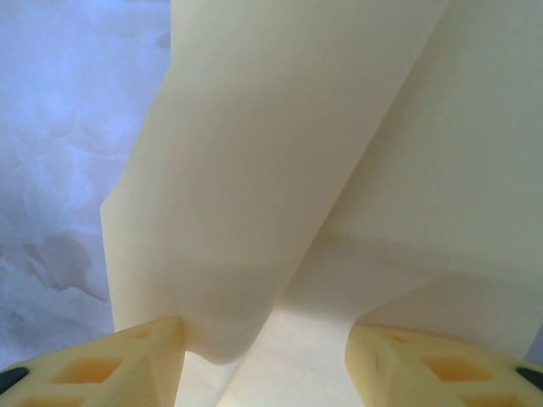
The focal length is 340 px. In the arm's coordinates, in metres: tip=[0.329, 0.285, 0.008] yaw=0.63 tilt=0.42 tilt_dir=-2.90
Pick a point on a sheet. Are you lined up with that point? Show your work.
Sheet: pixel (255, 170)
Going straight down, the gripper lands at: (280, 322)
Gap right in the image: about -0.004 m
Gap up in the image: about 0.047 m
Image right, in the arm's axes = (cos(yaw), sin(yaw)) = (cos(0.63), sin(0.63)) = (0.808, 0.589)
Image up, in the arm's axes = (-sin(yaw), cos(yaw)) = (-0.589, 0.808)
Move = gap right * image right + gap up * image up = -0.004 * (0.808, 0.589) + 0.047 * (-0.589, 0.808) = (-0.031, 0.036) m
New position = tip + move = (0.329, 0.285) + (-0.031, 0.036) = (0.298, 0.321) m
Length of the move = sqrt((-0.031)^2 + 0.036^2) = 0.048 m
Lined up (within 0.02 m)? 0.048 >= 0.02, so no
